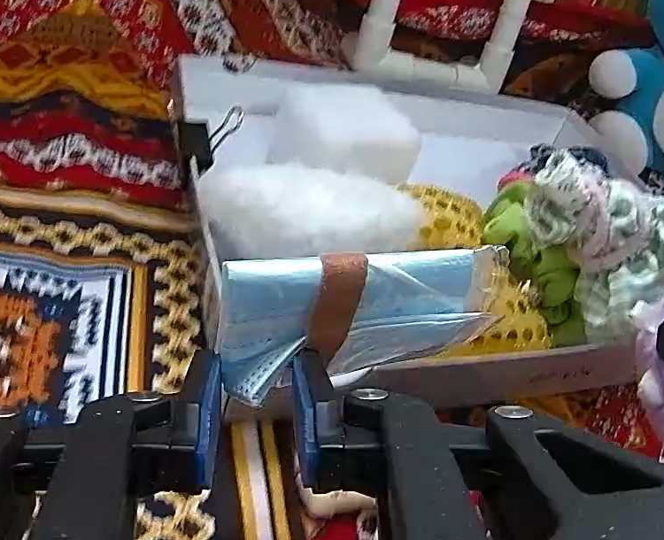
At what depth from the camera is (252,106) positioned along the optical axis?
0.393 m

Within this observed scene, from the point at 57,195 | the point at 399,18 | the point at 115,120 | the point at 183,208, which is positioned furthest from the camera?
the point at 399,18

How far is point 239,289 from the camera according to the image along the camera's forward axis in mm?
150

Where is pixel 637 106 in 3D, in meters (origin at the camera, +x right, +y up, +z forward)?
(0.253, 0.127, 0.489)

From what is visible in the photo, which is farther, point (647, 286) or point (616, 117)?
point (616, 117)

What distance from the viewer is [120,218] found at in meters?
0.288

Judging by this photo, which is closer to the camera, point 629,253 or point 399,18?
point 629,253

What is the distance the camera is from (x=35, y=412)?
0.208m

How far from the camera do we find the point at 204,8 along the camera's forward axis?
41.2cm

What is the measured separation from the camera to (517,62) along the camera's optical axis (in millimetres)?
533

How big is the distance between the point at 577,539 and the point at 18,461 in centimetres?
7.3

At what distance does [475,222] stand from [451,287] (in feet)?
0.502

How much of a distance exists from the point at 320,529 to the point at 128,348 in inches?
3.86

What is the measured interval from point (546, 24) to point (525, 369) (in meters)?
0.356

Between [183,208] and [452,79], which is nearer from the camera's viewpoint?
[183,208]

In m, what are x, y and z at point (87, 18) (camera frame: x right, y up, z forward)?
(-0.151, 0.156, 0.371)

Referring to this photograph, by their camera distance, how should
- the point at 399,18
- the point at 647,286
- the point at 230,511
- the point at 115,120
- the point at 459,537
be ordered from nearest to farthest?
the point at 459,537
the point at 230,511
the point at 647,286
the point at 115,120
the point at 399,18

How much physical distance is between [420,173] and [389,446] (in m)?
0.325

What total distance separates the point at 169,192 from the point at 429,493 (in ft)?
0.875

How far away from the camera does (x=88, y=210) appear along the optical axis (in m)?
0.281

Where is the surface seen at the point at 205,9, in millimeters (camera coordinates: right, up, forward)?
(-83, 174, 413)

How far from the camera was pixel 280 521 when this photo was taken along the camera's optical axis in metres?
0.213

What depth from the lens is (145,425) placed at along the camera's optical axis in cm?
10.0
